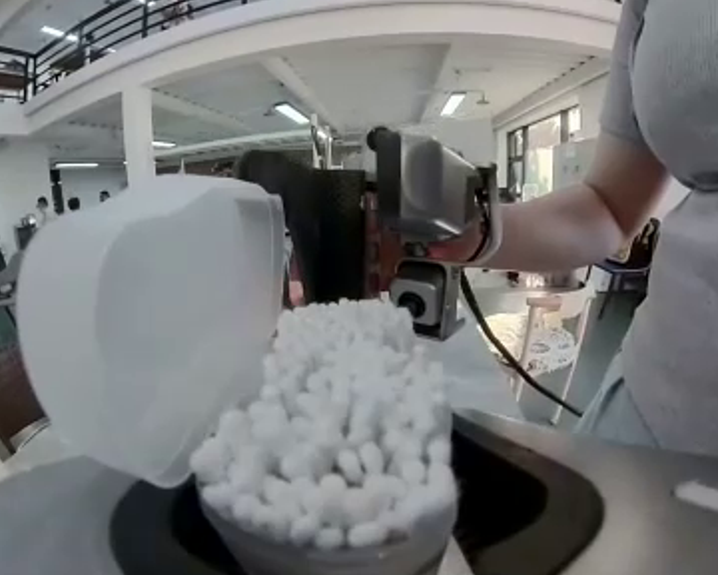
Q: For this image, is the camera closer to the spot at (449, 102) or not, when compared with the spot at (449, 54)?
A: no
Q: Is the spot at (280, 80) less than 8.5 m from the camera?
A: yes
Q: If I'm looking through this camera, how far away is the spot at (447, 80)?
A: roughly 3.54 m
